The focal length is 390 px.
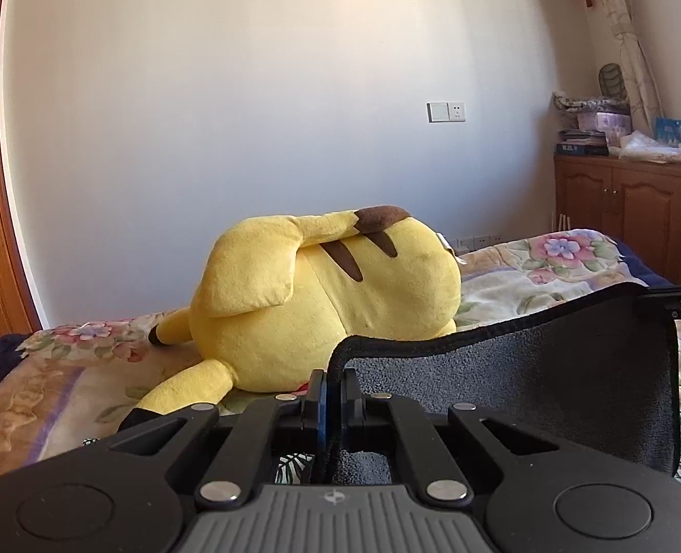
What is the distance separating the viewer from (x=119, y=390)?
48.3cm

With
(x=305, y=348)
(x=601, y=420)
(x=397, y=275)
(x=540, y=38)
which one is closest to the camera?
(x=601, y=420)

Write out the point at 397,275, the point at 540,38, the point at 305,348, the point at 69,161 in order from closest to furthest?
the point at 305,348
the point at 397,275
the point at 69,161
the point at 540,38

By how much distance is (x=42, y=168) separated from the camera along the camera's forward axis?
3.899 feet

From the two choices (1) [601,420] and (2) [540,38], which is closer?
(1) [601,420]

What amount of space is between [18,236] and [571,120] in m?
2.524

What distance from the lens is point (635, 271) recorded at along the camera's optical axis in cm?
69.7

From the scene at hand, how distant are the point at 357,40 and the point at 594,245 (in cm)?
113.1

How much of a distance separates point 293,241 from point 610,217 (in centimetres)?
145.1

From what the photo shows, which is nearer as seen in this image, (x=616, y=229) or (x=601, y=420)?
(x=601, y=420)

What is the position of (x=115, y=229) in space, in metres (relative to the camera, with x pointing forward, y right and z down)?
(1.339, -0.900, -0.196)

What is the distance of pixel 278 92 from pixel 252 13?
0.360 metres

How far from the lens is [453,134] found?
4.827 feet

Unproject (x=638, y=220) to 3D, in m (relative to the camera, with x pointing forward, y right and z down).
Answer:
(1.134, 1.144, -0.229)

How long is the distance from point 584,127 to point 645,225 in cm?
54.6

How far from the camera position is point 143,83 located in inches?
47.16

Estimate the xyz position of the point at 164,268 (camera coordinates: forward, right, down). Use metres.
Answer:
(1.427, -0.707, -0.038)

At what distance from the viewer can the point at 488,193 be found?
5.140 feet

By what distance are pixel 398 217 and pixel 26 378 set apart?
0.646 meters

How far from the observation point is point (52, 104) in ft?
3.683

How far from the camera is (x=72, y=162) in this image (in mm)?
1218

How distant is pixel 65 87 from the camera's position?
1117 millimetres

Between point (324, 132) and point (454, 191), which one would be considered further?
point (454, 191)
